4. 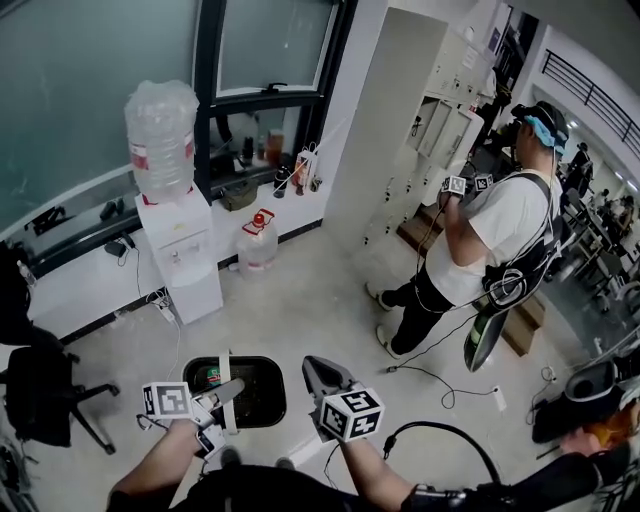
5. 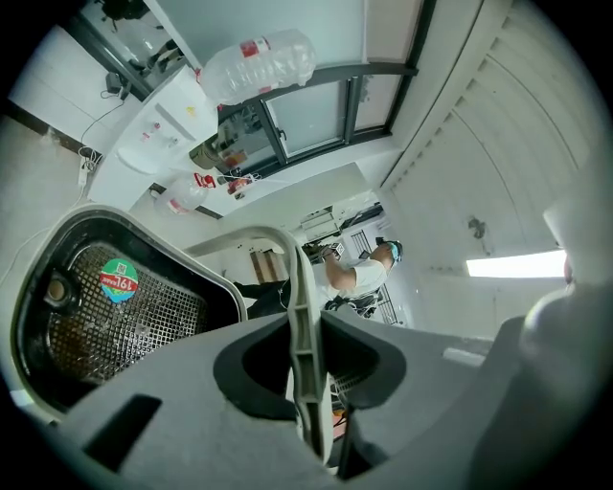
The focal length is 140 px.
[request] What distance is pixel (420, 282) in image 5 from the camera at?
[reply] about 7.9 feet
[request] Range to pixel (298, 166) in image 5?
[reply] about 5.5 feet
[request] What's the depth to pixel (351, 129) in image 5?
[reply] about 4.6 feet
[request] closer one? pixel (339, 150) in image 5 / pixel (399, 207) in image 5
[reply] pixel (339, 150) in image 5
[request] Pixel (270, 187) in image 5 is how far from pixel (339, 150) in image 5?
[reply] about 3.3 feet
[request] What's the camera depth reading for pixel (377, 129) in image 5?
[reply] about 5.3 feet
